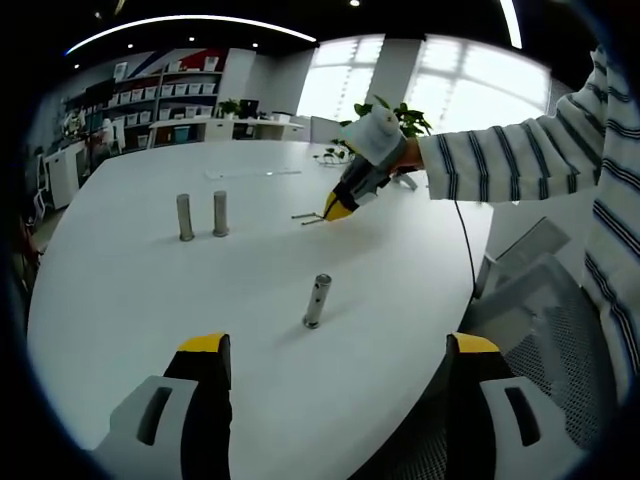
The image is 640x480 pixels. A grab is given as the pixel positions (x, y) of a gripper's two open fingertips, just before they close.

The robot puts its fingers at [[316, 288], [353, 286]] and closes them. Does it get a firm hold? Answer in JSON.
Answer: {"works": false, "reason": "finger_hits_object"}

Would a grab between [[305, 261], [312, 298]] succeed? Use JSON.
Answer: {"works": false, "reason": "finger_hits_object"}

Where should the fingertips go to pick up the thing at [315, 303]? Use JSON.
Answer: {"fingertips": [[302, 303], [329, 300]]}

